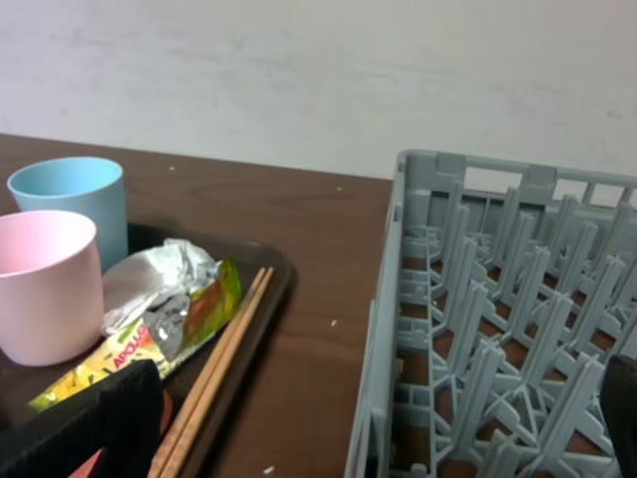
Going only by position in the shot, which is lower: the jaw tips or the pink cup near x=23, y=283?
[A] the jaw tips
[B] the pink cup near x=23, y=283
[A]

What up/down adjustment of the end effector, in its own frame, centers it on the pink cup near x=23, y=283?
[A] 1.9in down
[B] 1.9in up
[A]

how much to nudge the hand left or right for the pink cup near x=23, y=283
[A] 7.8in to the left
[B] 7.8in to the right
[A]

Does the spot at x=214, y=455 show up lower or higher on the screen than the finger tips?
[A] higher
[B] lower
[B]

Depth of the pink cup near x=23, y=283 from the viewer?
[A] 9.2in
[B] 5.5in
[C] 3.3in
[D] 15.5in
[A]

